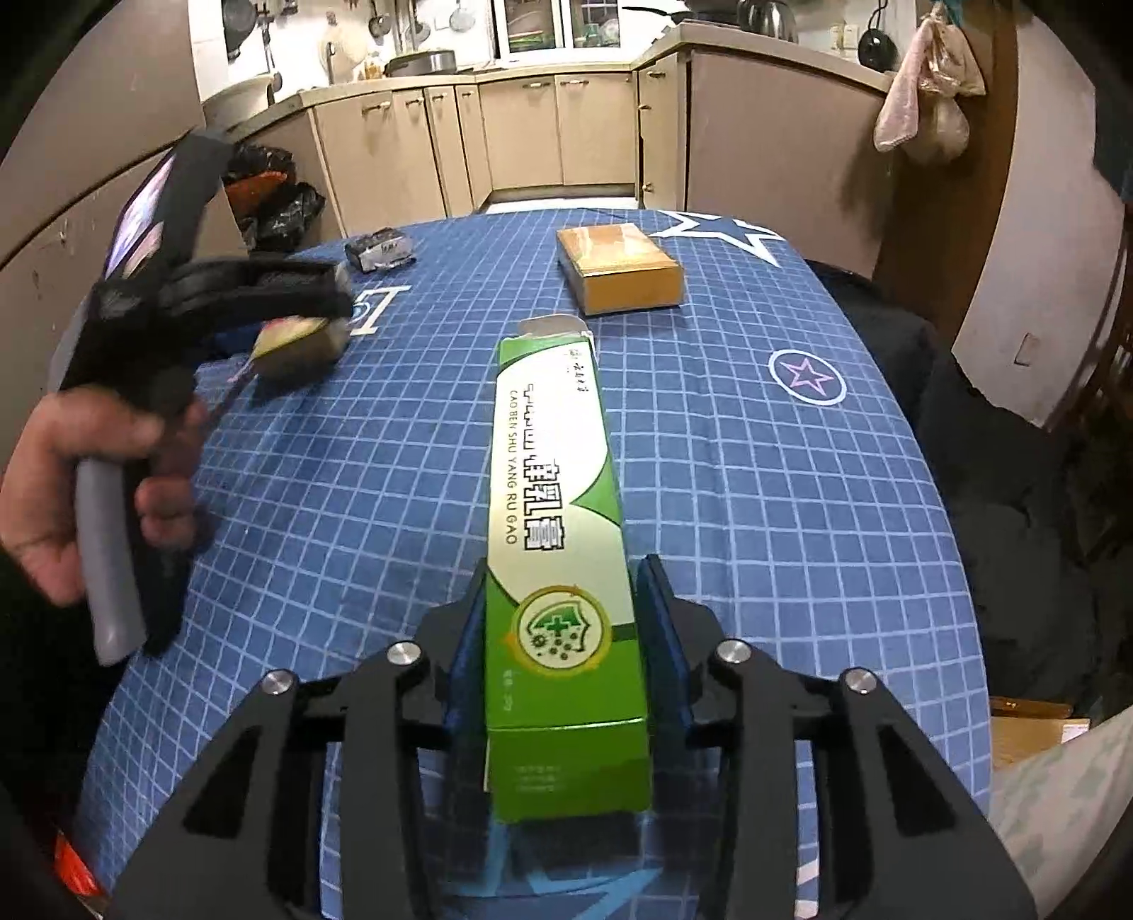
How far into the scene is the green carton at 564,685, counting from the camera?
[A] 8.3 cm [B] 16.0 cm [C] 31.0 cm [D] 59.8 cm
[A] 8.3 cm
What would you say the width of the green carton at 564,685 is?
[A] 3.3 cm [B] 1.9 cm
[A] 3.3 cm
So how far away from us is the small brown box at 615,269 in this picture?
[A] 11.1 cm [B] 20.6 cm
[B] 20.6 cm
